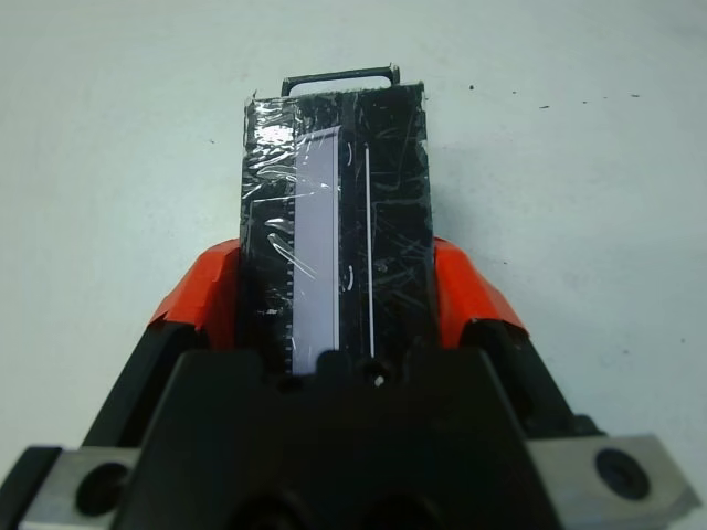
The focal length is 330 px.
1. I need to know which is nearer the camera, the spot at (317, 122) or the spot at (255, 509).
the spot at (255, 509)
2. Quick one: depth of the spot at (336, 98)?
approx. 119mm
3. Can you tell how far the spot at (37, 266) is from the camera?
approx. 181mm
